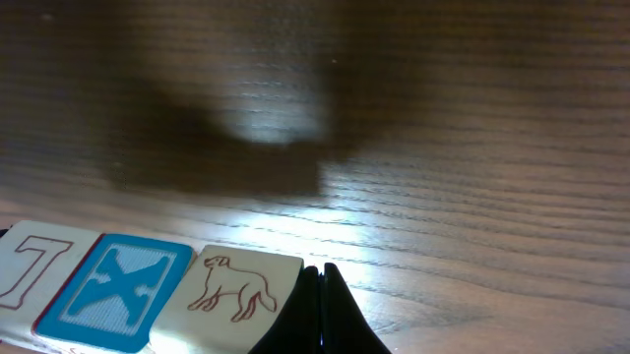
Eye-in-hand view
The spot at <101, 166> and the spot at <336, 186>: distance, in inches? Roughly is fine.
About 4 inches.

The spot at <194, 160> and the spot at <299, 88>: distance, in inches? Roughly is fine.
About 2 inches.

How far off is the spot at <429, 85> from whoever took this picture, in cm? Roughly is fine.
About 11 centimetres.

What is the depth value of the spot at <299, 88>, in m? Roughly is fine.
About 0.12 metres.

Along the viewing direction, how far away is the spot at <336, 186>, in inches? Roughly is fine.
About 5 inches.

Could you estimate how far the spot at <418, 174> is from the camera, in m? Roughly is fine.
About 0.12 metres.

